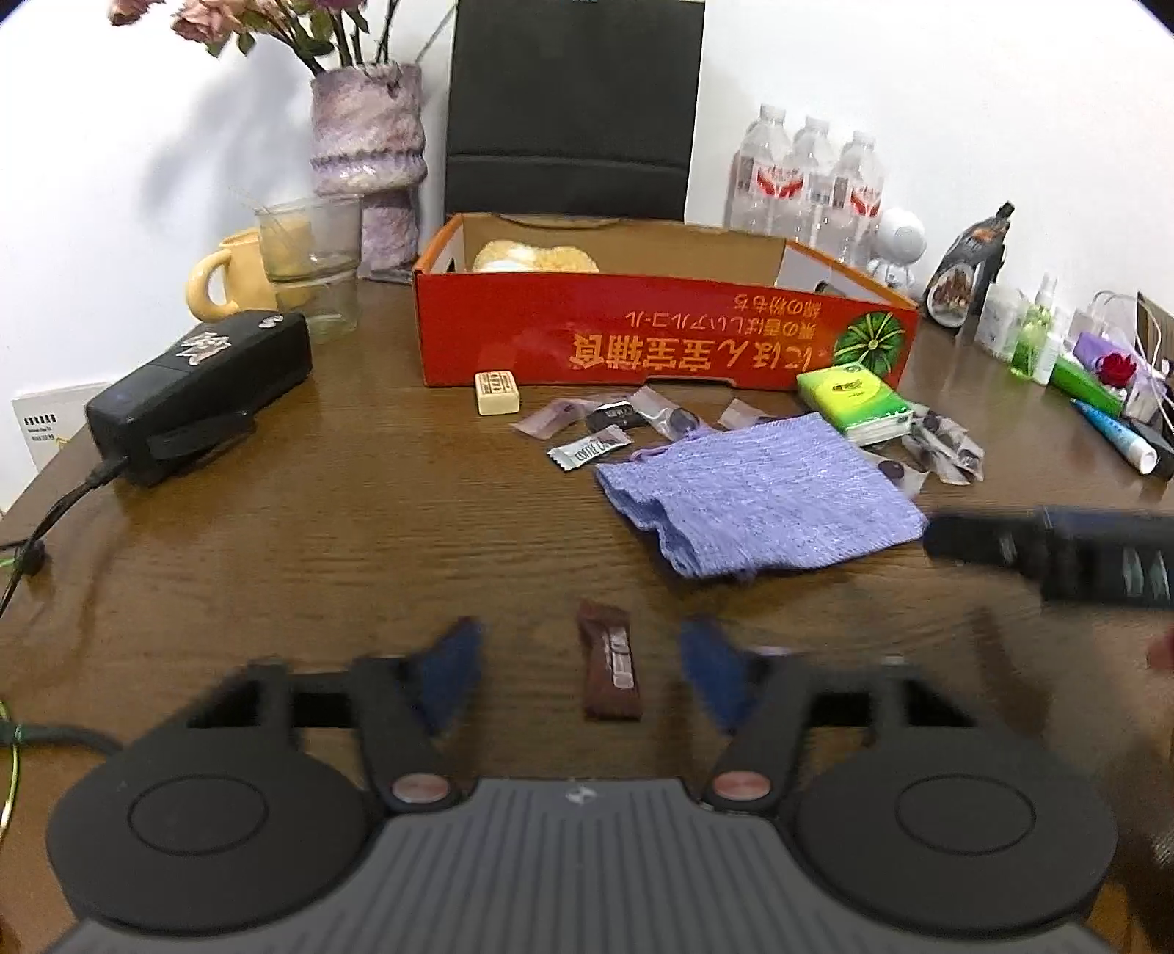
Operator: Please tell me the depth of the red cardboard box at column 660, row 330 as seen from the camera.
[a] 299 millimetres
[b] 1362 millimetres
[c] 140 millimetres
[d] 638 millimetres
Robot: [a]
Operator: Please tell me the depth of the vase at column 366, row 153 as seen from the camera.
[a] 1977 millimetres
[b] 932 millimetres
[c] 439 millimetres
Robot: [c]
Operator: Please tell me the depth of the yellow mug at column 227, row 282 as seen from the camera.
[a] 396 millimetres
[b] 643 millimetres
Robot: [a]
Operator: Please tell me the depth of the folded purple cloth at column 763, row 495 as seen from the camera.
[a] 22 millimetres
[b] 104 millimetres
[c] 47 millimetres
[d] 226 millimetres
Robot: [d]
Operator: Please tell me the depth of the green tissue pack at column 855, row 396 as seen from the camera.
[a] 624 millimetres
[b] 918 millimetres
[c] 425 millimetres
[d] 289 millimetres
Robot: [d]
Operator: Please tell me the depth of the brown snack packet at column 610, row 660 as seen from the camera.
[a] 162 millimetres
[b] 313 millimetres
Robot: [a]
